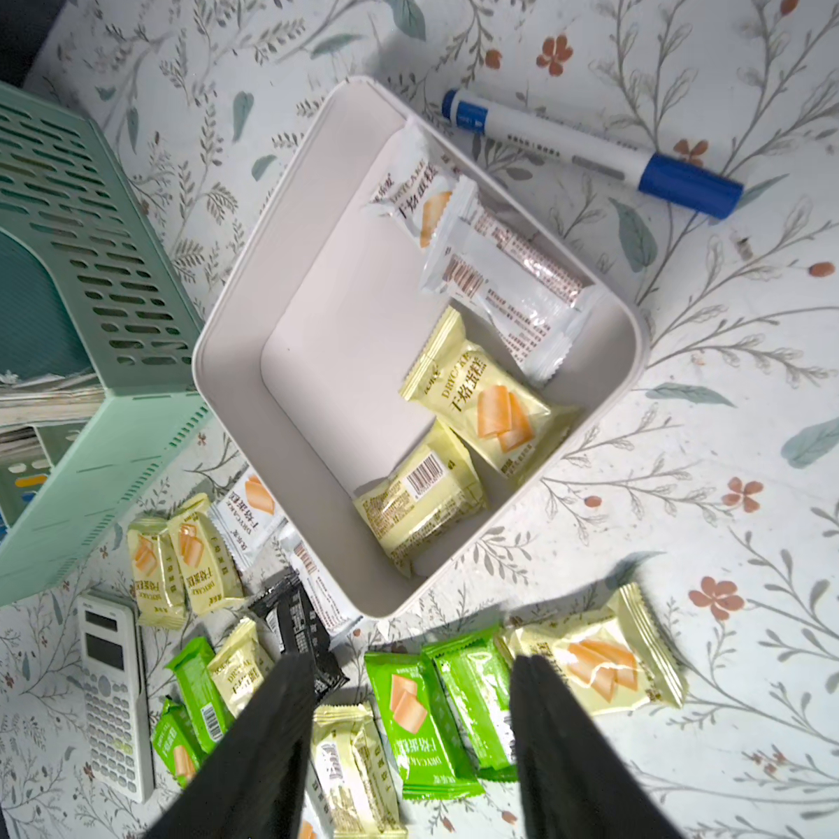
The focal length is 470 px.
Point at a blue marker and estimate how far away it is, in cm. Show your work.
Position in the image: (658, 176)
Edge pixels: (442, 101), (737, 202)
Size in pixels = sqrt((737 - 442)^2 + (202 - 101)^2) = 312 px
Real size ≈ 14.3 cm
Depth = focal length * real size / size in pixels = 470 * 14.3 / 312 = 21.5 cm
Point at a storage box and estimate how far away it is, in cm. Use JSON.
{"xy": [318, 327], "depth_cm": 30.1}
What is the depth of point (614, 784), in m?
0.06
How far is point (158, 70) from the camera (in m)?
0.36
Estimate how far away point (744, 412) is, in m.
0.20
